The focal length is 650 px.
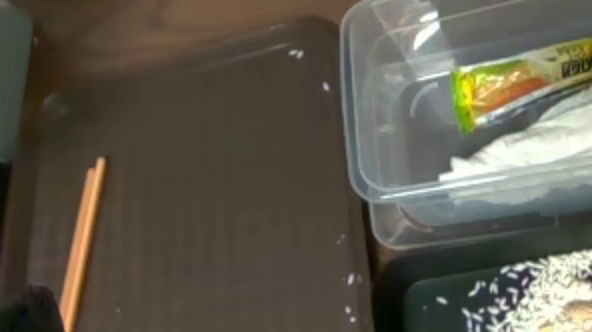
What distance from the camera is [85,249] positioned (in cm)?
53.7

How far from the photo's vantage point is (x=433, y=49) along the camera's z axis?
43.4 cm

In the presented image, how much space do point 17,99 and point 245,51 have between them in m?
0.23

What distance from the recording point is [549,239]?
1.288ft

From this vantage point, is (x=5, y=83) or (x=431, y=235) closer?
(x=431, y=235)

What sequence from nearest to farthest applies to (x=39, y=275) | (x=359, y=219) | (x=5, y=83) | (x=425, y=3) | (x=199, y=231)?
1. (x=425, y=3)
2. (x=359, y=219)
3. (x=199, y=231)
4. (x=39, y=275)
5. (x=5, y=83)

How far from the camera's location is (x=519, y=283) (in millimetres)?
396

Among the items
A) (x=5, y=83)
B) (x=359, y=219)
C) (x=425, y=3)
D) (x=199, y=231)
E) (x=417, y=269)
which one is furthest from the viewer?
(x=5, y=83)

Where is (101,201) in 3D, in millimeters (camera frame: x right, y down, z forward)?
(-155, 27, 549)

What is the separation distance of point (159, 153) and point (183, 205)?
54mm

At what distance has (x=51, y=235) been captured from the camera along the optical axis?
0.56m

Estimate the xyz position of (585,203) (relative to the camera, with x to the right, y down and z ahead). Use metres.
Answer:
(0.179, 0.023, 0.387)

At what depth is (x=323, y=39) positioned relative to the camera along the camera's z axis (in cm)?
51.5

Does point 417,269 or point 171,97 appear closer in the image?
point 417,269

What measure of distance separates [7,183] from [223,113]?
205mm

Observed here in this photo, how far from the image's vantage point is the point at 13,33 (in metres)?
0.63

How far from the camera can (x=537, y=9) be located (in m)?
0.39

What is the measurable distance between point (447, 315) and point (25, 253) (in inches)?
13.68

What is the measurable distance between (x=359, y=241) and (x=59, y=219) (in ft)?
0.85

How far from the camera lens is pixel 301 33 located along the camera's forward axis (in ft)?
1.72

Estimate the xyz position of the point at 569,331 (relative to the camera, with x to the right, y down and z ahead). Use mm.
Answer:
(161, 98, 375)

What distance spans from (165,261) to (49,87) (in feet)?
0.73

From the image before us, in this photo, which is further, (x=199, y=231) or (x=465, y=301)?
(x=199, y=231)
